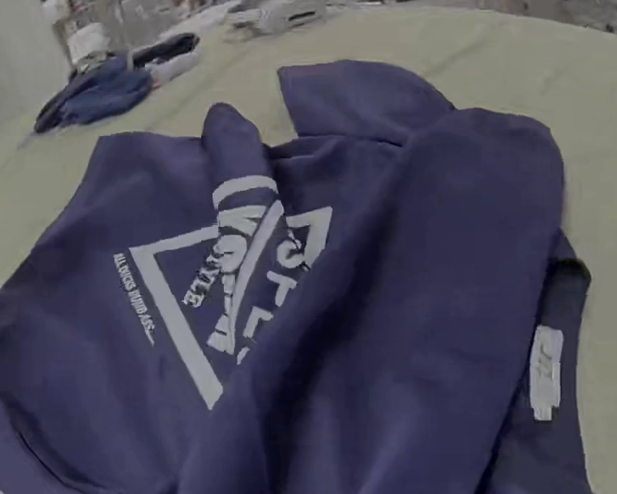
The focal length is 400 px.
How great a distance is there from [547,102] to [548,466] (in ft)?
1.37

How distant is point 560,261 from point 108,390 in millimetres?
319

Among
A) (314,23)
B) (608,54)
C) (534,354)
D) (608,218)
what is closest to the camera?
(534,354)

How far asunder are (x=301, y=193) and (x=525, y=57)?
45.7cm

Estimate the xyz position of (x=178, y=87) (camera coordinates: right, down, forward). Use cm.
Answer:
(-22.4, -28.0, 65.7)

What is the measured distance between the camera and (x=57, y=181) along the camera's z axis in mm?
534

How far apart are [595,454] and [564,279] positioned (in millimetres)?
118

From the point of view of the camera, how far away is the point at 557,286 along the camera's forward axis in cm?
22.5

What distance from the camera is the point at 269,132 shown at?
1.441 ft

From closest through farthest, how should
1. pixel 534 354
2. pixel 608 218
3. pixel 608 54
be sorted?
1. pixel 534 354
2. pixel 608 218
3. pixel 608 54

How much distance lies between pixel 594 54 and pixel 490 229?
58.9 centimetres

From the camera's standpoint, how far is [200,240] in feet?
1.04

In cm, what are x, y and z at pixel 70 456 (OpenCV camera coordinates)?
(-16.5, 12.2, 21.6)

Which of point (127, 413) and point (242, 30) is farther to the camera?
point (242, 30)

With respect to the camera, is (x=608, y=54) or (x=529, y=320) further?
(x=608, y=54)

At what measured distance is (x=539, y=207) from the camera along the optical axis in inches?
10.13

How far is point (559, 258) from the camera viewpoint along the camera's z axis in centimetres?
23.7

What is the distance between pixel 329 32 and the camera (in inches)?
28.49

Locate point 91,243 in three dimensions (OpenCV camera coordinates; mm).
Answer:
(-199, -14, 345)

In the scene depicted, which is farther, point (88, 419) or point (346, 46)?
point (346, 46)

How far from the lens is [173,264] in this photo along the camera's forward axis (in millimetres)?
307

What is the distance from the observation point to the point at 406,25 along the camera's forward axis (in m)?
0.71

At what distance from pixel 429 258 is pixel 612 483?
0.17 metres
